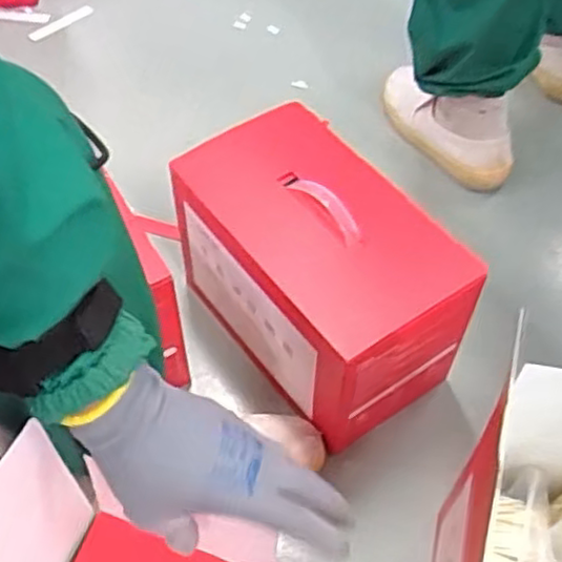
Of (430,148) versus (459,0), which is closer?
(459,0)

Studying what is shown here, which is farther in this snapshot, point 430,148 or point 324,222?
point 430,148

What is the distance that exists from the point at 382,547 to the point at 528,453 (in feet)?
0.71

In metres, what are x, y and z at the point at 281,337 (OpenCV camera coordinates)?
(0.000, 0.059, 0.746)

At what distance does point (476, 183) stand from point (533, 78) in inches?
7.78

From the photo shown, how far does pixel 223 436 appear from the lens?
422 millimetres

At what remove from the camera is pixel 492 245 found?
38.60 inches

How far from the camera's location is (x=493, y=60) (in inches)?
34.53

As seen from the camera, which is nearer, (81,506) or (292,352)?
(81,506)

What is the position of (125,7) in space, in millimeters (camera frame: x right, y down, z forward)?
(-303, -529, 1432)

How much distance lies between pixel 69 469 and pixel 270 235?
324mm

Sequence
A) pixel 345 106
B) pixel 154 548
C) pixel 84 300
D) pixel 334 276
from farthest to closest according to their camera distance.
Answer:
pixel 345 106 → pixel 334 276 → pixel 154 548 → pixel 84 300

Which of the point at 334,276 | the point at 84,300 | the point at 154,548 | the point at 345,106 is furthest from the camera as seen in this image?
the point at 345,106

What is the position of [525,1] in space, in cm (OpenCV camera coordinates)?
(27.5, -31.3, 84.3)

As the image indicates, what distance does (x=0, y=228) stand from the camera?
29.5 centimetres

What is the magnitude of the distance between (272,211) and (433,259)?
6.69 inches

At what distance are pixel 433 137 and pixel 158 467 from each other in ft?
2.59

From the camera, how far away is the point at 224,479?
40.0cm

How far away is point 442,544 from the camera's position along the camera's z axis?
24.52 inches

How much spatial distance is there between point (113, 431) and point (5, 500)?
0.09m

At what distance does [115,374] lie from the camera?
1.206 feet

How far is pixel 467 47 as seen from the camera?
2.888ft

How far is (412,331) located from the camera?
0.66 meters
